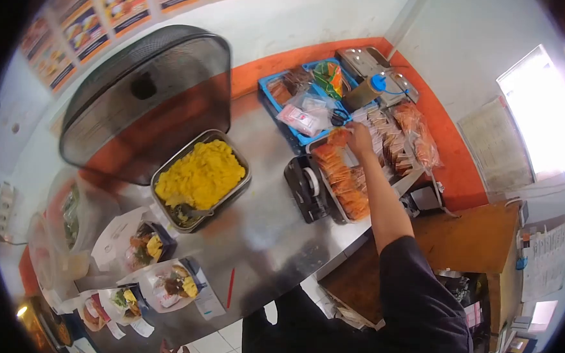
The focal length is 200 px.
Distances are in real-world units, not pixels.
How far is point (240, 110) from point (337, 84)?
0.418 m

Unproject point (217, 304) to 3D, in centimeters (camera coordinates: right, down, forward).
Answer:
(-20.5, 39.1, 49.0)

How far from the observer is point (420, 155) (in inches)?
28.38

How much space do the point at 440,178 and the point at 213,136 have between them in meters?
1.174

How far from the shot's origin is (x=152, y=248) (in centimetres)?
46.7

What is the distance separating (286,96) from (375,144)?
38.0 centimetres

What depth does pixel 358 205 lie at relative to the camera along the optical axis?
0.591 m

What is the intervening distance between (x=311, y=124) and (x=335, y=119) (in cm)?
10.1

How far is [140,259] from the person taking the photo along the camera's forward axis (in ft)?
1.522

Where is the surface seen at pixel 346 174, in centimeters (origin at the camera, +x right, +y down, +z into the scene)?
(20.4, -0.7, 61.3)

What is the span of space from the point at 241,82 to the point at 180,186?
41.0 cm

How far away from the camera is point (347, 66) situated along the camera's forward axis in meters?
0.765

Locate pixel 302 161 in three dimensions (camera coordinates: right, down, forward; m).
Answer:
(0.056, -0.044, 0.566)

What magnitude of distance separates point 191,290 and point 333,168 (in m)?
0.578

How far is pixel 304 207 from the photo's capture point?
1.895 feet

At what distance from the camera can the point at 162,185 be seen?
519mm

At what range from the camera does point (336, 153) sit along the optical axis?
2.024 feet

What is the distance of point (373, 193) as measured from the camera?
42.1 cm
